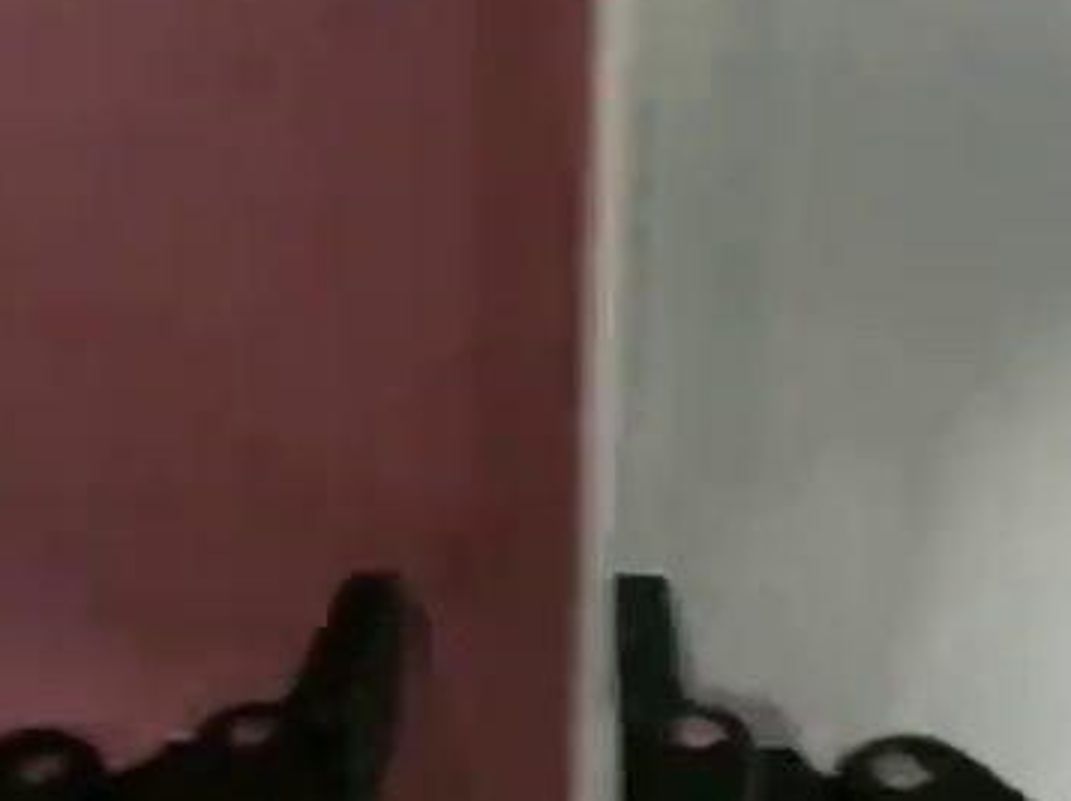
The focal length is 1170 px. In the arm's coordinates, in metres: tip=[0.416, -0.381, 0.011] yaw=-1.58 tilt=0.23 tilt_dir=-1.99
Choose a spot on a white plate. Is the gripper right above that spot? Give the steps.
White plate: at (1057, 415)
Going straight down, the gripper lands at: (498, 594)
Offset right in the picture: about 0.086 m
Offset up in the picture: about 0.022 m
Picture right, in the arm's axes = (cos(yaw), sin(yaw)) = (cos(-1.58), sin(-1.58)) = (-0.009, -1.000)
Picture up, in the arm's axes = (-sin(yaw), cos(yaw)) = (1.000, -0.009)
Move = offset right * picture right + offset up * picture up = 0.086 * (-0.009, -1.000) + 0.022 * (1.000, -0.009) = (0.021, -0.086) m
Target = tip + move = (0.416, -0.381) + (0.021, -0.086) = (0.437, -0.467) m
Length of the move = sqrt(0.021^2 + (-0.086)^2) = 0.089 m
Lined up (within 0.02 m)? 0.089 >= 0.02, so no
